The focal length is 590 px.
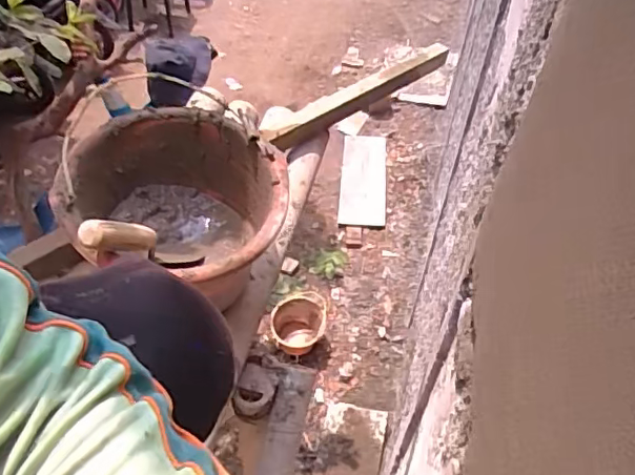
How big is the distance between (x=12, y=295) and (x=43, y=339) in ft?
0.09

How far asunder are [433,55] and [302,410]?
0.79 metres

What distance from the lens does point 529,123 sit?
3.326 feet

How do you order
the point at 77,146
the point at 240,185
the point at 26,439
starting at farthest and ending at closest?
the point at 240,185 → the point at 77,146 → the point at 26,439

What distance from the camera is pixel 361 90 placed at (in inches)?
45.35

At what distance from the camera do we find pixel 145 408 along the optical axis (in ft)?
0.89

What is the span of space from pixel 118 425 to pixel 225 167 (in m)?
0.62

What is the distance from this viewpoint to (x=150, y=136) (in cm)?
83.7

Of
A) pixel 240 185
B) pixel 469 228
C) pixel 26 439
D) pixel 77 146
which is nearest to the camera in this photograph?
pixel 26 439

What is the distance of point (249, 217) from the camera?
2.836 feet

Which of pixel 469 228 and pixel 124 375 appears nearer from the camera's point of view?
pixel 124 375

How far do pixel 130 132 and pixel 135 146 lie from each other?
0.066ft

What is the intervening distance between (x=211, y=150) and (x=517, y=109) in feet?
2.06

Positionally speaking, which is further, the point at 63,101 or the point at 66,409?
the point at 63,101

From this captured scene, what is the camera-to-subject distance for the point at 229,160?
84.1cm

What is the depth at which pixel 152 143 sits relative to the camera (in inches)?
33.13

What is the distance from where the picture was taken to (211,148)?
2.757 ft

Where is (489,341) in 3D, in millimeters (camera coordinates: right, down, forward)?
(276, 166, 951)

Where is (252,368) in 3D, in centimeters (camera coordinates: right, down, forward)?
(-9.7, 19.6, 88.8)

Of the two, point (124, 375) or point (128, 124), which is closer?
point (124, 375)

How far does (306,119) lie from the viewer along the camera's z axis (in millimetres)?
1084

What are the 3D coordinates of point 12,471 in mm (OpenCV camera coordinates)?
(-128, 98, 247)
